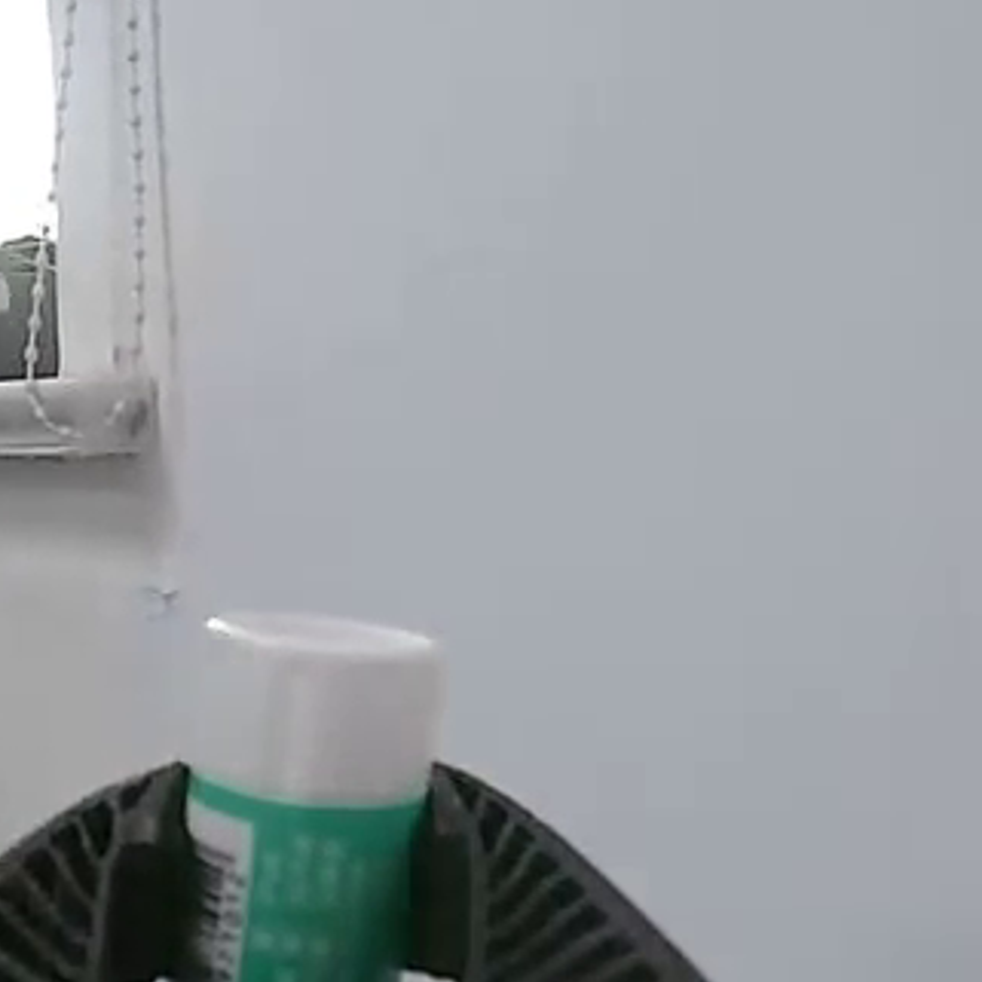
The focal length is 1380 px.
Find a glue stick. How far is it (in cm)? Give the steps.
Position in the image: (313, 732)
Opposite edges: (198, 929), (402, 947)
Size in the image = √((402 - 198)² + (947 - 929)²) = 205 px
Physical size ≈ 1.8 cm
Distance = focal length × physical size / size in the image = 1380 × 1.8 / 205 = 12.1 cm
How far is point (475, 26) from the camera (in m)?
0.447
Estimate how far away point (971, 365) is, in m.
0.352
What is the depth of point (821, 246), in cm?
37.5
